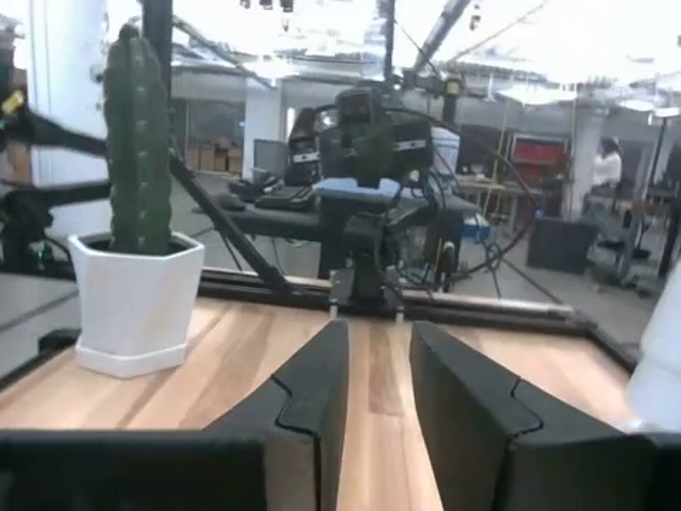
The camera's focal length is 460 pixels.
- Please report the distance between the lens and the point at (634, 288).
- Around 4.62 m.
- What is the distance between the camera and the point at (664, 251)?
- Around 4.53 m.
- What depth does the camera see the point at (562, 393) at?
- Around 0.56 m.
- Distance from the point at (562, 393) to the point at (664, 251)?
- Around 4.93 m.
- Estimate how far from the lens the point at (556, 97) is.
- Around 4.46 m.
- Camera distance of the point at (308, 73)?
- Around 4.22 m.
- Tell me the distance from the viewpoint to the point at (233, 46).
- Around 4.24 m.
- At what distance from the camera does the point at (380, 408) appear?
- Around 0.49 m.
